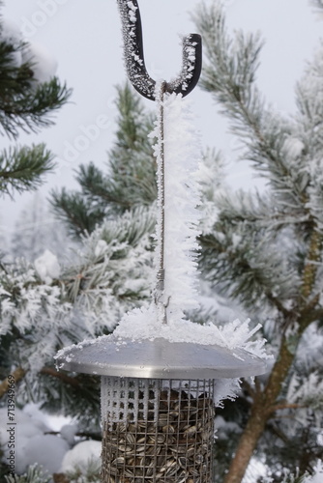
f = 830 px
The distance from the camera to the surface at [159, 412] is 0.68 metres.
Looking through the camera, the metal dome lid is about 0.62 metres away.
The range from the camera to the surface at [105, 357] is 0.64 metres.
